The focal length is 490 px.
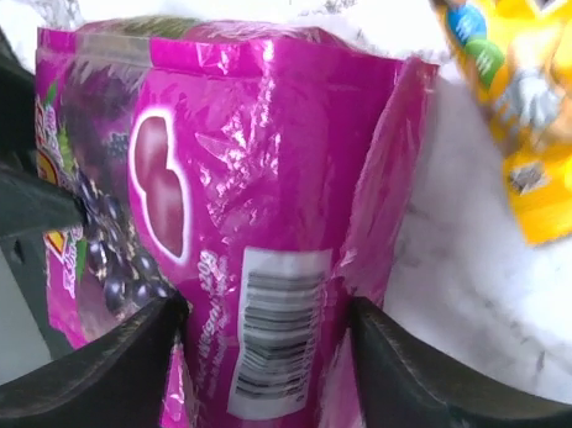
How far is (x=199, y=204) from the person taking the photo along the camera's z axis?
0.372 feet

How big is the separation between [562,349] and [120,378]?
4.70 inches

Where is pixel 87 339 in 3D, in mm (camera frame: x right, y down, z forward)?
(-76, 48, 181)

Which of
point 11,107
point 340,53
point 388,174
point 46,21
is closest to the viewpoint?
point 340,53

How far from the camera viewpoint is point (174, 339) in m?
0.140

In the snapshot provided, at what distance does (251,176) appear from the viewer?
10.3 centimetres

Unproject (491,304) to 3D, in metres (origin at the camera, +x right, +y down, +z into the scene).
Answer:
(0.063, 0.028, 0.148)

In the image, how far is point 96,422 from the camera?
0.084 meters

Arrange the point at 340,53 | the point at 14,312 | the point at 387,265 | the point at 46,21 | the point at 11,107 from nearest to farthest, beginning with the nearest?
the point at 340,53 → the point at 387,265 → the point at 11,107 → the point at 46,21 → the point at 14,312

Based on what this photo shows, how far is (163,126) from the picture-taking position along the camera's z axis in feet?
0.388

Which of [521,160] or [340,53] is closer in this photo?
[340,53]

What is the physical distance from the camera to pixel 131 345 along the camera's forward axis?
10.3 cm

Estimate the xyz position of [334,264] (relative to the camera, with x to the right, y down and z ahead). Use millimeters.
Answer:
(11, 12, 114)

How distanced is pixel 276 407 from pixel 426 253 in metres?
0.072

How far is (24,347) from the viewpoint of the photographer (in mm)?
425

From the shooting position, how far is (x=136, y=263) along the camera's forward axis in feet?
0.479

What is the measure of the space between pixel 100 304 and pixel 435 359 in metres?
0.122

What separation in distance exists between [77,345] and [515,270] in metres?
0.165

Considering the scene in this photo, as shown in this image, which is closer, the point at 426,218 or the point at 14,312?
the point at 426,218

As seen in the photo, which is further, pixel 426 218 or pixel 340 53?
pixel 426 218

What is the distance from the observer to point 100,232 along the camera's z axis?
0.160m

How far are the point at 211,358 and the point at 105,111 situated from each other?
7.6 centimetres

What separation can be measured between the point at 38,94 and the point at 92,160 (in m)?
0.045
